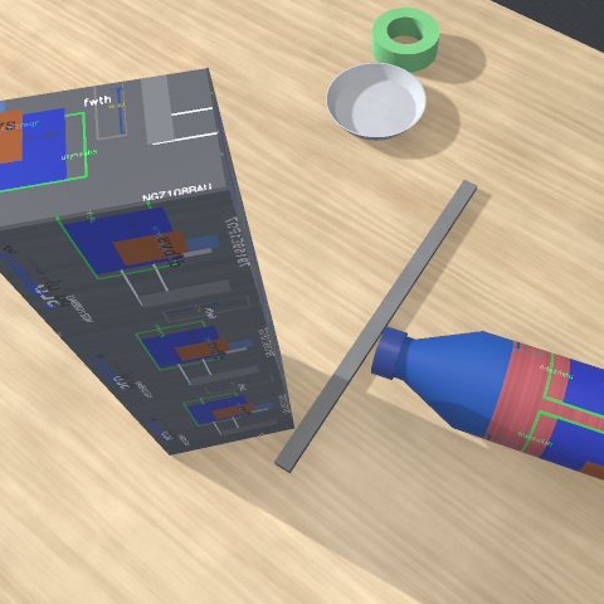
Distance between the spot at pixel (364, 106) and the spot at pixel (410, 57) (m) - 0.057 metres
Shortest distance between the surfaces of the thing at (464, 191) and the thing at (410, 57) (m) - 0.120 metres
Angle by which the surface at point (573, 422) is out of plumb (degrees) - 59°
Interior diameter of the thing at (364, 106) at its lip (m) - 0.076 metres
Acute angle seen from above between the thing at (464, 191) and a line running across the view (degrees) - 56°
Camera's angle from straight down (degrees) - 28°
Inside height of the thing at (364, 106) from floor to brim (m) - 0.010 metres
